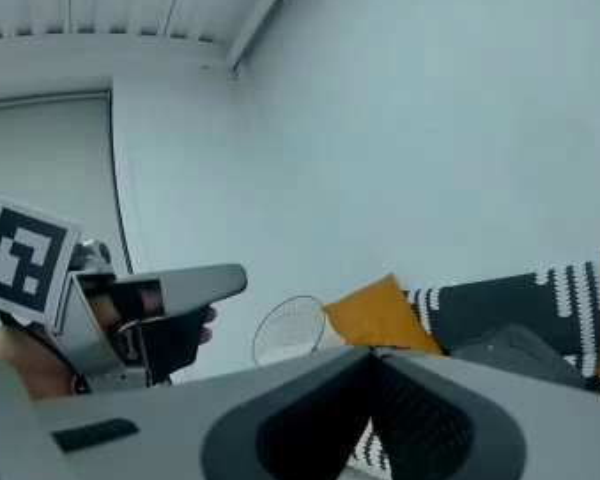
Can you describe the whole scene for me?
A gripper's jaws fill the bottom of the view, looking out into a room with pale walls and a beamed or ribbed ceiling. On the left, a hand holds another gripper-like device with a black and white square marker on it. In the background are an orange pillow, a black and white patterned fabric, a dark grey item and a round mesh object.

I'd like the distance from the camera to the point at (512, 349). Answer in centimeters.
62.8 cm

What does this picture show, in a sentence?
It shows a close view past a gripper's jaws toward a second, hand-held gripper with a square marker, with an orange pillow and patterned fabric in a pale room behind.

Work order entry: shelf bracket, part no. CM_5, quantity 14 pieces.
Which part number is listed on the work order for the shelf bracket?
CM_5

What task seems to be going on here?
Someone operating hand-held grippers; the exact task is unclear

